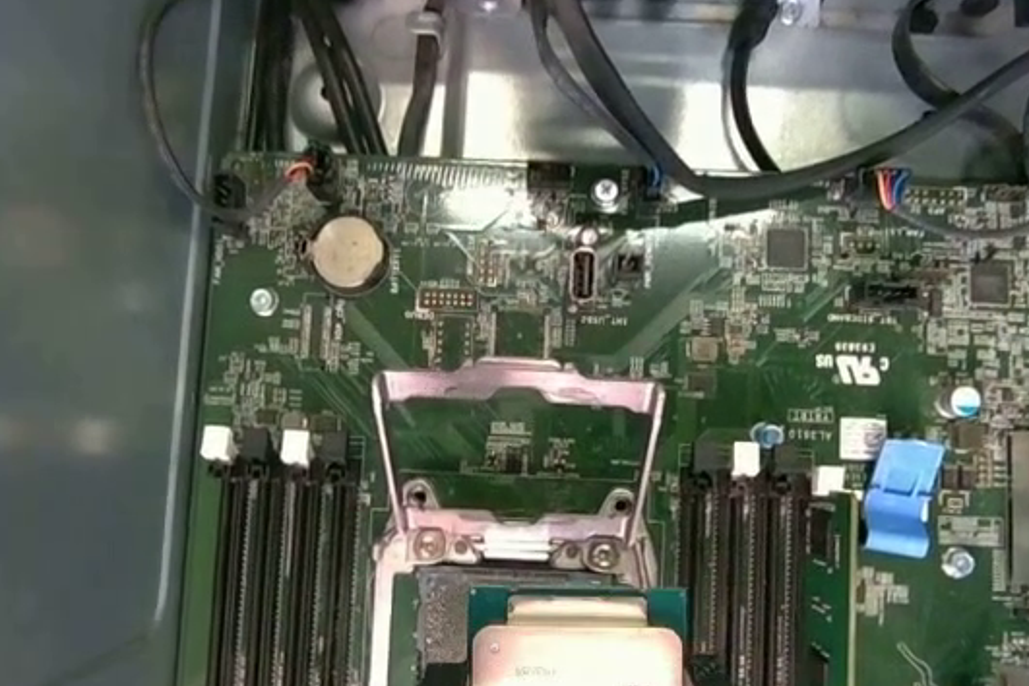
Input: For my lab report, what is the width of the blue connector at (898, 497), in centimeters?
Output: 1.7 centimeters
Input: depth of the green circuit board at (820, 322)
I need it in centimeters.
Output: 21.5 centimeters
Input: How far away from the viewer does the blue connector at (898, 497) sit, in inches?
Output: 8.1 inches
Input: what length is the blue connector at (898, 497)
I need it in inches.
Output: 1.2 inches
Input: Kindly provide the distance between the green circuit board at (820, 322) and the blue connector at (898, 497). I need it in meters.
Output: 0.052 meters
